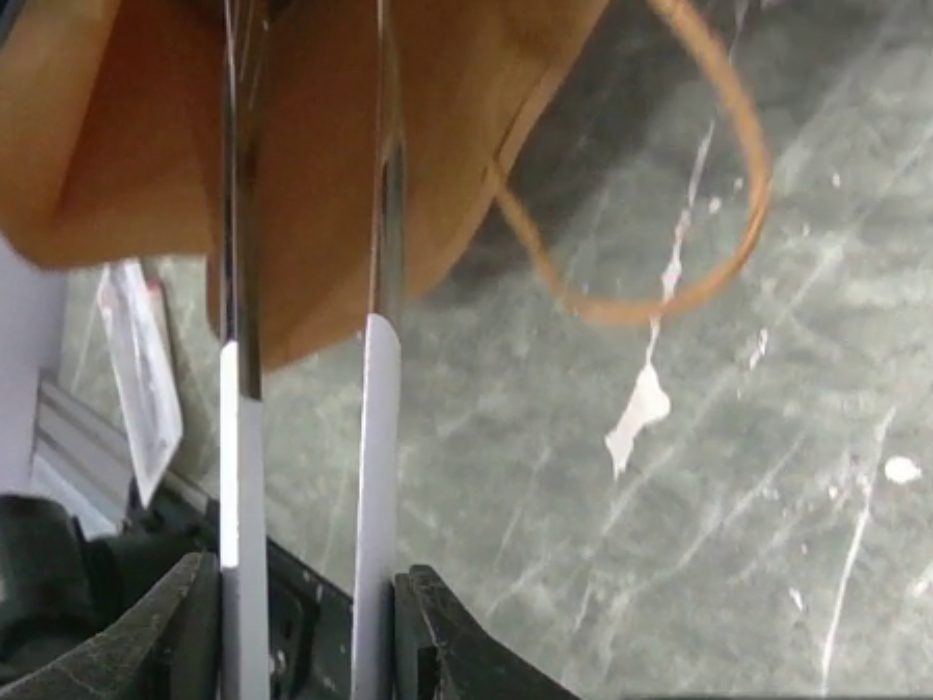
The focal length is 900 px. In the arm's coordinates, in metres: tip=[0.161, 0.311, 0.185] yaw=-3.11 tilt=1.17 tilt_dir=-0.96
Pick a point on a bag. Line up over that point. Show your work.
Bag: at (90, 115)
Spot straight below the gripper: (820, 545)
Offset right in the picture: about -0.159 m
Offset up in the picture: about 0.138 m
Picture right, in the arm's axes = (cos(yaw), sin(yaw)) = (cos(-3.11), sin(-3.11)) = (-1.000, -0.032)
Picture up, in the arm's axes = (-sin(yaw), cos(yaw)) = (0.032, -1.000)
Move = offset right * picture right + offset up * picture up = -0.159 * (-1.000, -0.032) + 0.138 * (0.032, -1.000) = (0.163, -0.133) m
New position = tip + move = (0.161, 0.311) + (0.163, -0.133) = (0.324, 0.178) m
Length of the move = sqrt(0.163^2 + (-0.133)^2) = 0.210 m
Lined up before the move (within 0.02 m)? 0.210 >= 0.02, so no
